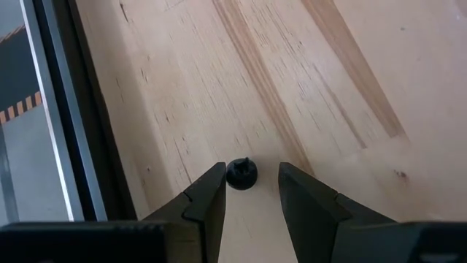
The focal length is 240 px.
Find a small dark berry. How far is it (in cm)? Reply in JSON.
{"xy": [241, 174], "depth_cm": 11.0}
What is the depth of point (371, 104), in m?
0.108
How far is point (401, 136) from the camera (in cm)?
10.3
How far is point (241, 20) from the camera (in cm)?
12.8
